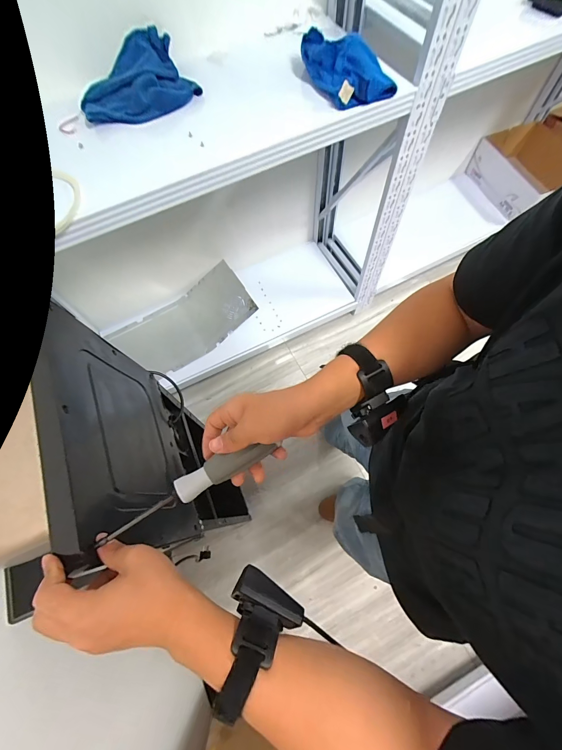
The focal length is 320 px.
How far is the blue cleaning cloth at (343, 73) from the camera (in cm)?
69.6
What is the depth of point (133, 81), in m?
0.680
